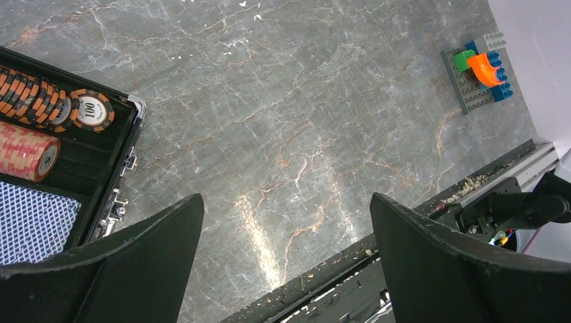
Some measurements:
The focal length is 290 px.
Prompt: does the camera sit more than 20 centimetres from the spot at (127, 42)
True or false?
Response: true

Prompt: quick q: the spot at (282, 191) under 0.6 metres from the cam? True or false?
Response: true

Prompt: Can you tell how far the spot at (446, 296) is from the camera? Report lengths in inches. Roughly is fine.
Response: 3 inches from the camera.

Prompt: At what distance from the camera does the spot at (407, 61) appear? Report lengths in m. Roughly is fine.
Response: It's 0.50 metres away.

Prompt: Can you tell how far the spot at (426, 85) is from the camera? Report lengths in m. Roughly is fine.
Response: The depth is 0.51 metres.

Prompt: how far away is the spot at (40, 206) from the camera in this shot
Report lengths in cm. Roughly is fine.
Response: 24 centimetres or so.

